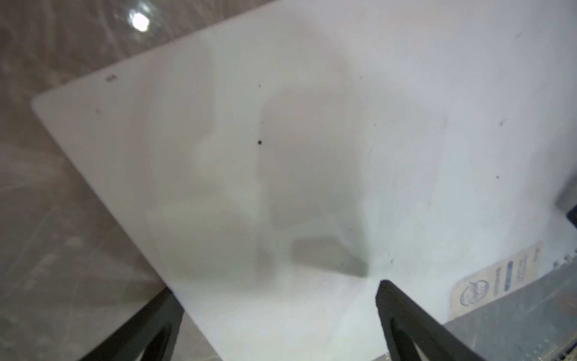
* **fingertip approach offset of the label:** 1.5 inches.
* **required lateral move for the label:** Right.
